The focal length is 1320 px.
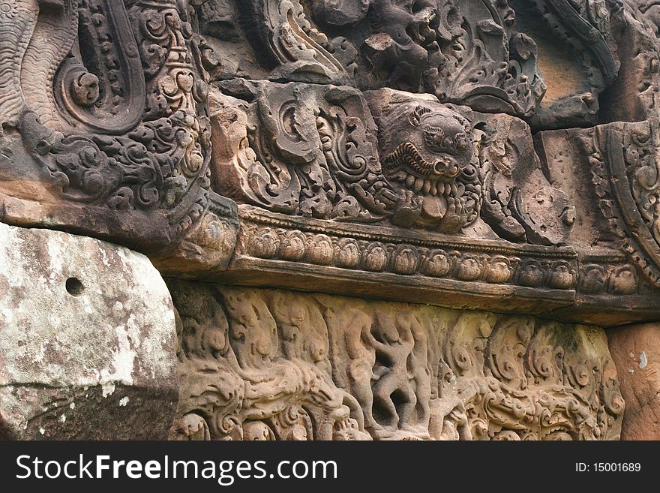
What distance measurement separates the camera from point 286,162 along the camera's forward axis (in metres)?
4.58

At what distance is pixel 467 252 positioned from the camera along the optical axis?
4980 mm

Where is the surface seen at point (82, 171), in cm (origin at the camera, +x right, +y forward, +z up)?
(-70, 373, 21)

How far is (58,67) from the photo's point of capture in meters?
3.85

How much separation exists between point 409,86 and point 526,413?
1.40 m

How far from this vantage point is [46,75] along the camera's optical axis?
379cm

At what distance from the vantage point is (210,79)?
443 centimetres

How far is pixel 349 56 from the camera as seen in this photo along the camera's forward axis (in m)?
4.92

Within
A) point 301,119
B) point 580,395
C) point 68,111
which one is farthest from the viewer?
point 580,395

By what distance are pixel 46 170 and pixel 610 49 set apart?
9.13 feet

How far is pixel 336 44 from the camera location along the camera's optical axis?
16.1 ft

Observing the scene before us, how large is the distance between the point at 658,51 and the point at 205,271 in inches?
94.5

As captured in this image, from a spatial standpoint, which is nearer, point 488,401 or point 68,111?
point 68,111

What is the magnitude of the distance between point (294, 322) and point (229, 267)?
18.3 inches

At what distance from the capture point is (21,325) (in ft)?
11.3

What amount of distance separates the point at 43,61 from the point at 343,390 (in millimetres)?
1691

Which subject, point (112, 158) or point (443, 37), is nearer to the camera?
point (112, 158)

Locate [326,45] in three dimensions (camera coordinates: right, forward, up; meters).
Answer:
(-0.01, 4.87, 0.74)

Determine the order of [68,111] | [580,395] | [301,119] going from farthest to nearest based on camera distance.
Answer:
[580,395] → [301,119] → [68,111]

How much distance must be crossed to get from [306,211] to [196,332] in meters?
0.56

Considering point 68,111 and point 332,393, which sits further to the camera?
point 332,393

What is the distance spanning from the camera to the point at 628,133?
5395 mm

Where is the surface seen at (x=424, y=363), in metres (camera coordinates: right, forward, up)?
(0.36, 5.07, -0.45)
